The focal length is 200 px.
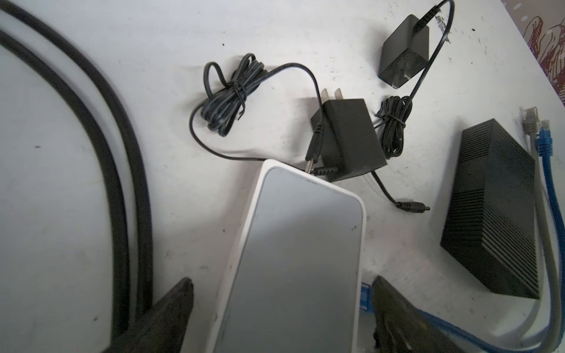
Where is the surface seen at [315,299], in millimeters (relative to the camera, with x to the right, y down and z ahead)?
(17, 58, 97)

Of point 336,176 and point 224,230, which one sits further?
point 336,176

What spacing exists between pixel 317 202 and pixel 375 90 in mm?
140

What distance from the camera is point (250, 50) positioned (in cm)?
15.4

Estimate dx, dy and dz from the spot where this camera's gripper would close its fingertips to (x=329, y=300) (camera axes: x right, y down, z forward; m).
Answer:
(0.025, 0.009, 0.005)

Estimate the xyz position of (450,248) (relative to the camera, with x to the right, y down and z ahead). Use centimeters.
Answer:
(13.8, 5.8, 16.1)

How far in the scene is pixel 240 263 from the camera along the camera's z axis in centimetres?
9.0

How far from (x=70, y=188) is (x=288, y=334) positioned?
0.392ft

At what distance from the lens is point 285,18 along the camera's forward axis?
17.6cm

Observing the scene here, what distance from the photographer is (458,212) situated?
0.170 meters

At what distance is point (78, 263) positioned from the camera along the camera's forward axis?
0.088 meters

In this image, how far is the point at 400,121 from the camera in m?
0.173

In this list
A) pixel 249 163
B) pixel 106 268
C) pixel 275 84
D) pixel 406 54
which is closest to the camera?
pixel 106 268

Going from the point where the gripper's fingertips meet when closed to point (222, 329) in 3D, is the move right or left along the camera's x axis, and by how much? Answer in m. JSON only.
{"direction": "left", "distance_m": 0.023}

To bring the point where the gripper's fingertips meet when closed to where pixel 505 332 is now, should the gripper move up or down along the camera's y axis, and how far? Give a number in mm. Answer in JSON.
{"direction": "down", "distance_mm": 73}

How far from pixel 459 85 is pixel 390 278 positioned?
0.257 meters

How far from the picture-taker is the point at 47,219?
0.088 meters

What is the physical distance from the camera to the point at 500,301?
0.561 feet

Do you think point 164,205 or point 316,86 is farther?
point 316,86

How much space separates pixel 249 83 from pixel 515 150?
26.4cm

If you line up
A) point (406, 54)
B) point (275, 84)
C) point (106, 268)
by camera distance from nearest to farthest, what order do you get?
point (106, 268) → point (275, 84) → point (406, 54)

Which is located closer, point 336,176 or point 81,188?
point 81,188

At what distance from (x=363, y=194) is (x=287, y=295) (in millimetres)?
93

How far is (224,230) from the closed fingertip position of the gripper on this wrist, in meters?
0.041

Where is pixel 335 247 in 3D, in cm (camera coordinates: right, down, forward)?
(3.0, 3.8, 10.8)

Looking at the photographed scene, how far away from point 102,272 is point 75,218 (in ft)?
0.087

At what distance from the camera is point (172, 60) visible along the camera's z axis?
129mm
